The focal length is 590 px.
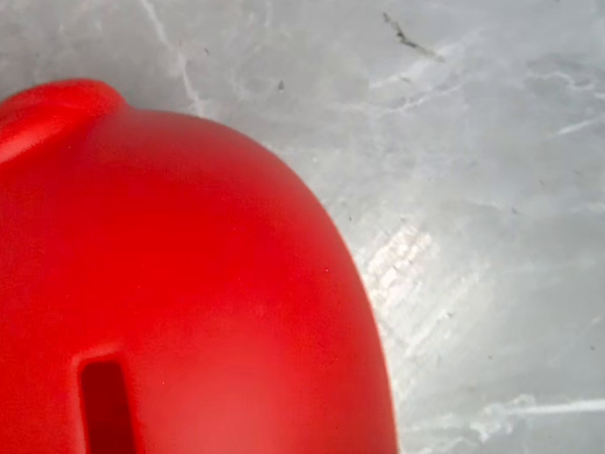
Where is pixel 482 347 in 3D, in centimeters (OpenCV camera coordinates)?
(4.8, 3.2, 19.8)

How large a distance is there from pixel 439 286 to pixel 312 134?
0.06m

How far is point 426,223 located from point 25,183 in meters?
0.13

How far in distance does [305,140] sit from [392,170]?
1.04 inches

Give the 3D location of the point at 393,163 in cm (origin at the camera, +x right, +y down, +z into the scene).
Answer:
(2.3, -1.8, 18.3)

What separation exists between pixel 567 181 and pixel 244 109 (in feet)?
0.32

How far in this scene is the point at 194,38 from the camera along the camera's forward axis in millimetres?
161

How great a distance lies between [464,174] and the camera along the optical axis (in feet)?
0.62

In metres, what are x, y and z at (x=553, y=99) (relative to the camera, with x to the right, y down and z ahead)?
(0.067, -0.035, 0.196)

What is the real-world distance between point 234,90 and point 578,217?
0.11 meters

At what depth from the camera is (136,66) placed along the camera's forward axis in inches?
6.17

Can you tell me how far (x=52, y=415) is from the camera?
0.07 m

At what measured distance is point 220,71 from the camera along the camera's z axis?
0.16 m

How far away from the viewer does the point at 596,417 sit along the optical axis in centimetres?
21.1

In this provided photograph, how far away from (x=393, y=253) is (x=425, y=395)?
4.1 centimetres

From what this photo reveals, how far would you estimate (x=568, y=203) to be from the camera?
201 mm

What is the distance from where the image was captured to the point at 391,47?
0.18m

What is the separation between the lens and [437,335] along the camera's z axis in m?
0.19
